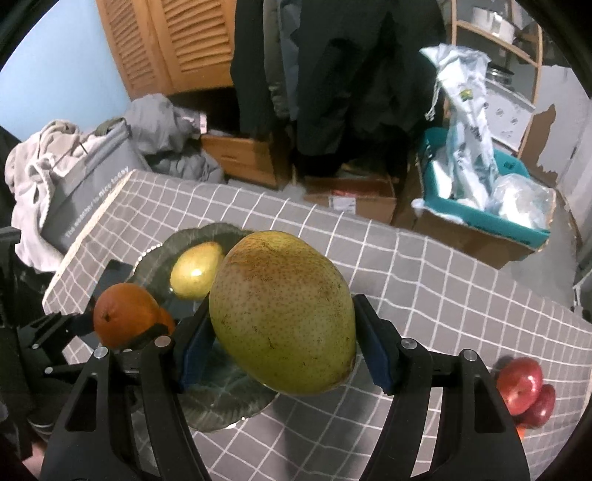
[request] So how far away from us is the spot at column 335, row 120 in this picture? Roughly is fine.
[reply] Approximately 17 in.
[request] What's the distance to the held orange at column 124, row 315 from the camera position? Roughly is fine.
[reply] Around 5 in.
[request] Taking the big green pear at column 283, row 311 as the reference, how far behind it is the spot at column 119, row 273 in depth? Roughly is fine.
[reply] Around 9 in deeper.
